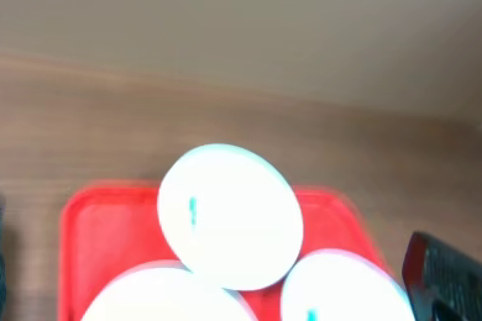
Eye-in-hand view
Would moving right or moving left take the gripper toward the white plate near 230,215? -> Right.
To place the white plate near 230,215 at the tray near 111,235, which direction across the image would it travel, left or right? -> Left.
